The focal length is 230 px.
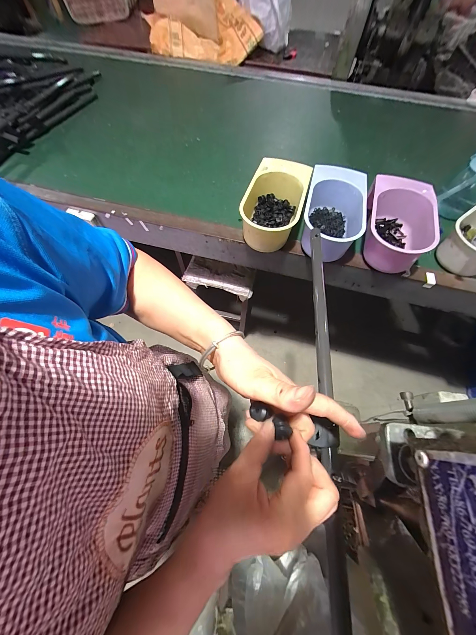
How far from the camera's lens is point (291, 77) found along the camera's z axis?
856 mm

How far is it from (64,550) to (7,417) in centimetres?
9.7

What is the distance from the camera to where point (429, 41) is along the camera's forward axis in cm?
90.1

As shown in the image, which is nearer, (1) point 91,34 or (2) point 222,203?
(2) point 222,203

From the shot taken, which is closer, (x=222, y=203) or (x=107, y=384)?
(x=107, y=384)

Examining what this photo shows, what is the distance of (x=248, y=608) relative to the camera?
27.49 inches

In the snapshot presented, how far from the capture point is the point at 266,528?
0.182m

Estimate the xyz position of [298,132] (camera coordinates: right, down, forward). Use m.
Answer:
(0.206, -0.631, 0.794)

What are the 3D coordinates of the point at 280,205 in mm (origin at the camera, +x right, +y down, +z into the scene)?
(114, -303, 635)

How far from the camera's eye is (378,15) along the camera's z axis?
2.935 feet

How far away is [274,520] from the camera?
7.19 inches

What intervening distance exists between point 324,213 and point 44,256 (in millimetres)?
668

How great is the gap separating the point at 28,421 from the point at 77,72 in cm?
136.0

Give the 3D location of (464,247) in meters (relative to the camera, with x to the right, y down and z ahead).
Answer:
(0.526, -0.163, 0.541)

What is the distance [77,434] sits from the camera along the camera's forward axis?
153mm

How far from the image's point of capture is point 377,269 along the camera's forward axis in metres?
0.567

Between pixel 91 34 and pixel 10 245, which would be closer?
pixel 10 245

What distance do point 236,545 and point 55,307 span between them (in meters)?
0.234

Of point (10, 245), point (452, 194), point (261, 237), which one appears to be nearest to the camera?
point (10, 245)

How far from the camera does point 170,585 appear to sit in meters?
0.193

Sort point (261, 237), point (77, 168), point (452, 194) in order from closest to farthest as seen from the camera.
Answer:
point (261, 237), point (452, 194), point (77, 168)

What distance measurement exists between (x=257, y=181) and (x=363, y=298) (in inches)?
32.92

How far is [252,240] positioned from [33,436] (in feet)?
1.723
